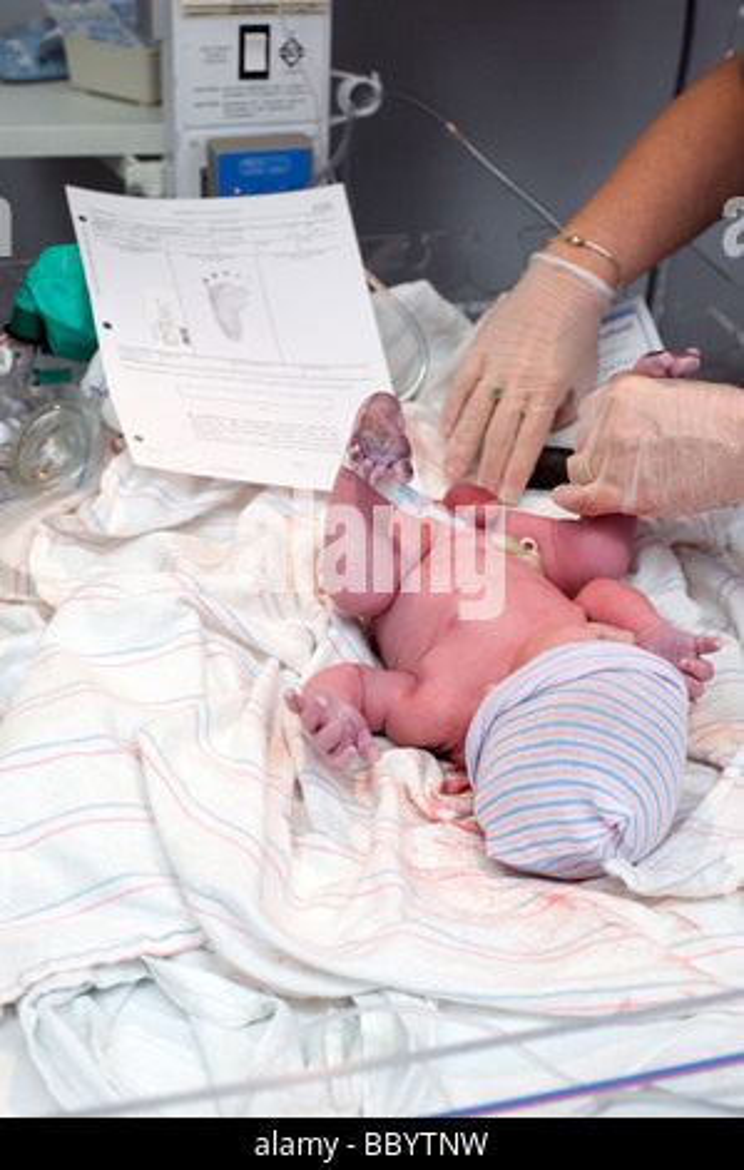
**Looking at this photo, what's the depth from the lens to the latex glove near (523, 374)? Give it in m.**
About 1.545 m.

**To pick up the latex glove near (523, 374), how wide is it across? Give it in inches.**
About 3.6 in.

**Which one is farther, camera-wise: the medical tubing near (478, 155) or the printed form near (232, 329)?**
The medical tubing.

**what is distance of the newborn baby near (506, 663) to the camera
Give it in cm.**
About 136.4 cm.

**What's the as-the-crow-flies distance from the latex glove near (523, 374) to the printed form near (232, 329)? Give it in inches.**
About 8.8 in.

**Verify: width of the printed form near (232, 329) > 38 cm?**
No.

